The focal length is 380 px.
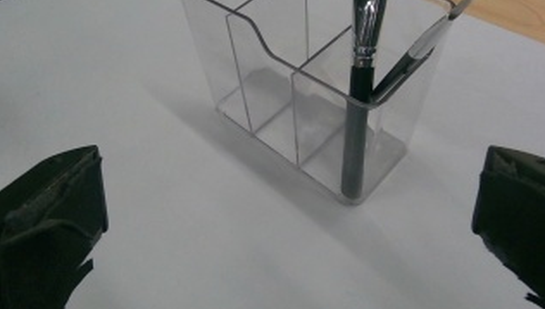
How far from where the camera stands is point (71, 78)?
12.21 inches

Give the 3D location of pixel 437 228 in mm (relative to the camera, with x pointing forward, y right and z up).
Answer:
(209, 89, -40)

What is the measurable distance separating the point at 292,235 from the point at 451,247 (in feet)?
0.273

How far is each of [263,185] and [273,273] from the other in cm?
5.5

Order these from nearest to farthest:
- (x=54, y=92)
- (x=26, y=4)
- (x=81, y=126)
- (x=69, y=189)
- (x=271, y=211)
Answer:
(x=69, y=189) → (x=271, y=211) → (x=81, y=126) → (x=54, y=92) → (x=26, y=4)

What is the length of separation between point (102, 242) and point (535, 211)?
21.4 cm

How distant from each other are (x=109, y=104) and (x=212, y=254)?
0.156m

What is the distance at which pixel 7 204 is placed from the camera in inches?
2.39

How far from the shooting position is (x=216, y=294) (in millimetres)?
198

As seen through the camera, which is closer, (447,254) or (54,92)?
(447,254)

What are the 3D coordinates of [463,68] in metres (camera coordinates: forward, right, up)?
(0.276, 0.138, 0.063)

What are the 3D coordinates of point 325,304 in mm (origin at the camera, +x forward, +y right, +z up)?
(191, 26, -75)

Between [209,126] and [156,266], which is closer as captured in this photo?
[156,266]

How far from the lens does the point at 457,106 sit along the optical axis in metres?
0.256

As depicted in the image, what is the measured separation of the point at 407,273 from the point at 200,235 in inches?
4.46

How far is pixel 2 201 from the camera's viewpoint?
0.201 ft

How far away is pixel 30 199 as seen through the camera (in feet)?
0.204

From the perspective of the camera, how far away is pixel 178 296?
0.652 feet

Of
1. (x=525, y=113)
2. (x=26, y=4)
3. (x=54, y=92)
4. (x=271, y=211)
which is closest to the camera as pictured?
(x=271, y=211)

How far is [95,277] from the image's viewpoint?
208mm

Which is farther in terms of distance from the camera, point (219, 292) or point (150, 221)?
point (150, 221)

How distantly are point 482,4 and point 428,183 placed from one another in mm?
224

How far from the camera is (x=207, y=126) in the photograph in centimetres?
26.5
